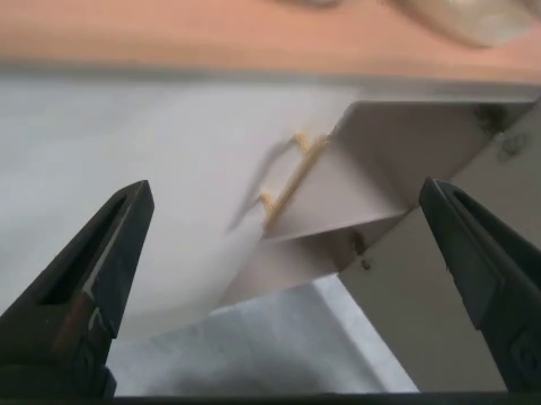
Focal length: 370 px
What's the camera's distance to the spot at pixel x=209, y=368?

80.1 cm from the camera.

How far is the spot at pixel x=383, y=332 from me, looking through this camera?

Maybe 86.4 cm.

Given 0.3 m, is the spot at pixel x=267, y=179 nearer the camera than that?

No

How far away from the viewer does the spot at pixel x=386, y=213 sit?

It's 71.6 cm away.

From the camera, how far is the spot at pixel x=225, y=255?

It's roughly 50.2 cm from the lens.

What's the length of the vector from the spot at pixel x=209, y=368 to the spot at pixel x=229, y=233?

Roughly 49.7 cm.

